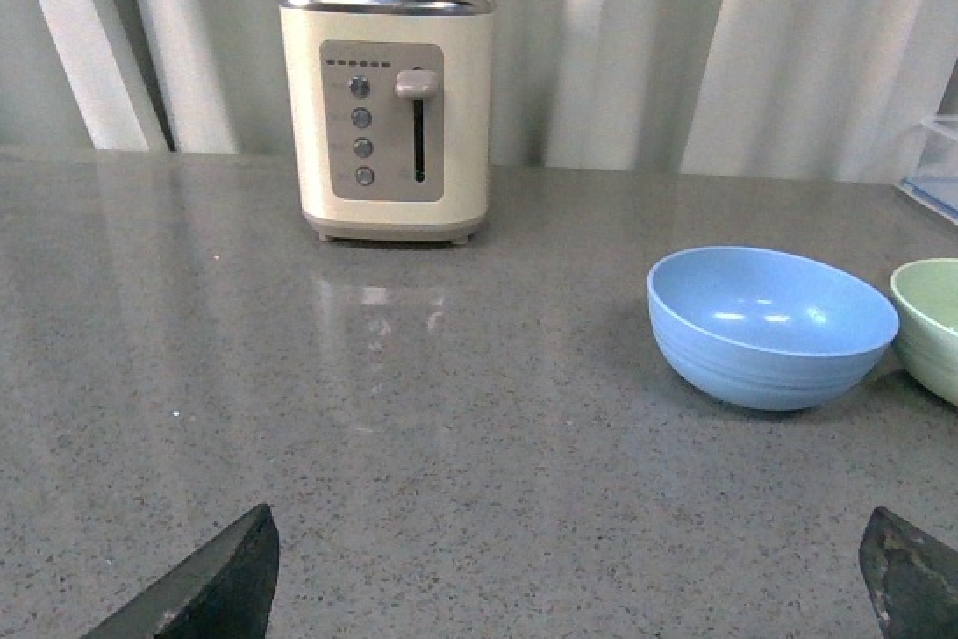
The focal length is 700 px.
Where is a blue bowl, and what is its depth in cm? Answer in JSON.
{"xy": [776, 330], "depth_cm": 43.3}
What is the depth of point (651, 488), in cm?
33.2
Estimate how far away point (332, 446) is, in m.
0.350
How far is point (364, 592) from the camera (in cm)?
27.4
